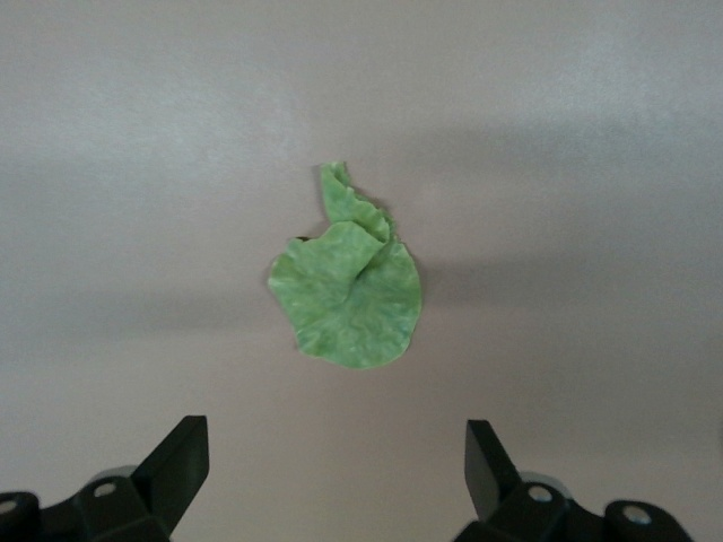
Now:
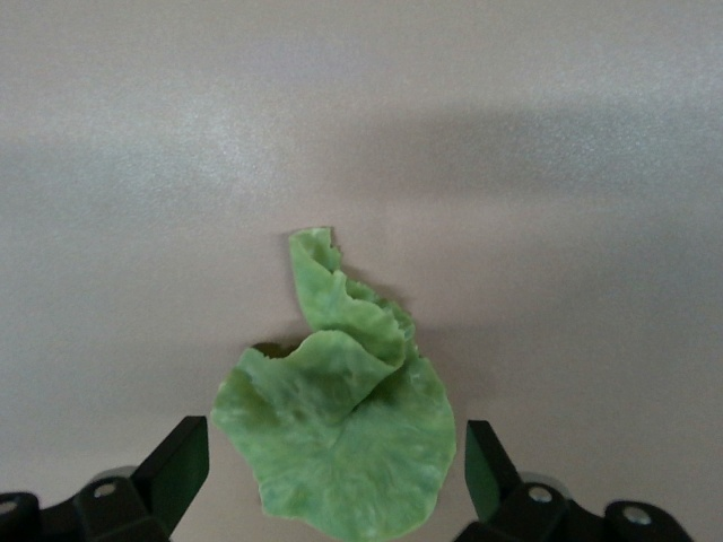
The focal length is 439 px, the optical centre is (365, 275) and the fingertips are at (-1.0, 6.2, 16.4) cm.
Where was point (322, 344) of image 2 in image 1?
[339, 230]
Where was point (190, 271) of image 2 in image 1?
[255, 190]
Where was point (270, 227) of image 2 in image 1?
[307, 162]
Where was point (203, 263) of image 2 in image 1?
[264, 185]
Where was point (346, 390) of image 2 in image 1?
[354, 260]
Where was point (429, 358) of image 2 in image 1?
[404, 244]
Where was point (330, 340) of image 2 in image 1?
[344, 227]
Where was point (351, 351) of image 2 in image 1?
[357, 233]
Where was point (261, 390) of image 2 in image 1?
[299, 267]
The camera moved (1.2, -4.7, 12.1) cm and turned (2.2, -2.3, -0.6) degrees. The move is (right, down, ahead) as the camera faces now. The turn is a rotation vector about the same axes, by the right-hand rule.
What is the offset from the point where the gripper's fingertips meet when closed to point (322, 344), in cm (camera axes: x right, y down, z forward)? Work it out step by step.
Match in image 1: (339, 230)
Lens distortion: small
Corrected for the turn = (339, 230) rotated by (-2.2, 2.3, 0.6) degrees = (357, 247)
Disparity in y = 247 - 344 = -97 px
Pixels from centre = 247 - 275 = -28 px
Depth = (focal length × move down - pixels from centre × move ahead) / disparity = (439 × (-4.7) - (-28) × 12.1) / (-97) = (-2063.3 - (-338.8)) / (-97) = -1724.5 / (-97) = 17.8 cm
Right of the camera = (x - centre x) × depth / focal length = (322 - 365) × 17.8 / 439 = -1.7 cm
Down from the camera = (y - centre y) × depth / focal length = (344 - 275) × 17.8 / 439 = 2.8 cm
Offset = (right, down, depth) - fingertips = (-1.7, 2.8, 17.8) - (-1.0, 6.2, 16.4) = (-0.7, -3.4, 1.4) cm
Between the fingers? no
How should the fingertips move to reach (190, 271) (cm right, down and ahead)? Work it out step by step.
Match in image 1: (255, 190)
Lens distortion: small
Corrected for the turn = (255, 190) rotated by (-2.2, 2.3, 0.6) degrees = (275, 207)
Disparity in x = 275 - 190 = 85 px
Pixels from centre = 275 - 365 = -90 px
Depth = (focal length × move right - pixels from centre × move ahead) / disparity = (439 × 1.2 - (-90) × 12.1) / 85 = (526.8 - (-1089)) / 85 = 1615.8 / 85 = 19.0 cm
Right of the camera = (x - centre x) × depth / focal length = (190 - 365) × 19.0 / 439 = -7.6 cm
Down from the camera = (y - centre y) × depth / focal length = (271 - 275) × 19.0 / 439 = -0.2 cm
Offset = (right, down, depth) - fingertips = (-7.6, -0.2, 19.0) - (-1.0, 6.2, 16.4) = (-6.6, -6.4, 2.6) cm
Between the fingers? no
